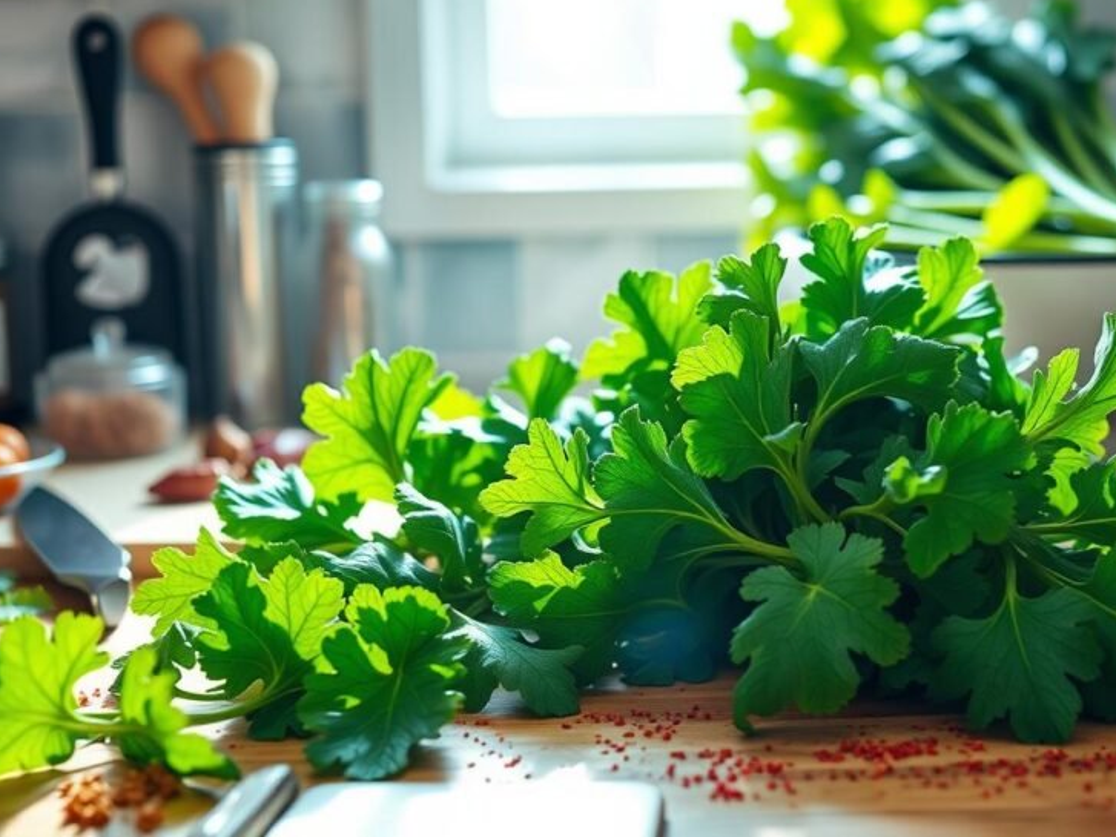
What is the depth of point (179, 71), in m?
1.63
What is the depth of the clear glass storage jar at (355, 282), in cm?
156.2
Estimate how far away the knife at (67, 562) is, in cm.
108.5
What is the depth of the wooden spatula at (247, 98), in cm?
158.9
